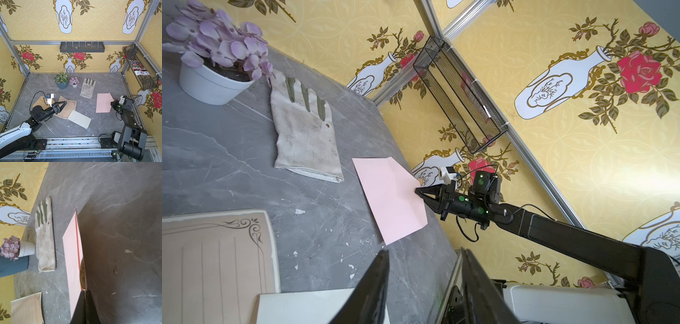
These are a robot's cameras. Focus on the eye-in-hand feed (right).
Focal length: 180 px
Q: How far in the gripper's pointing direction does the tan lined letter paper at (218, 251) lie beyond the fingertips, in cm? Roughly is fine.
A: 6 centimeters.
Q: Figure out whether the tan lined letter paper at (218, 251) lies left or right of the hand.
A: Left.
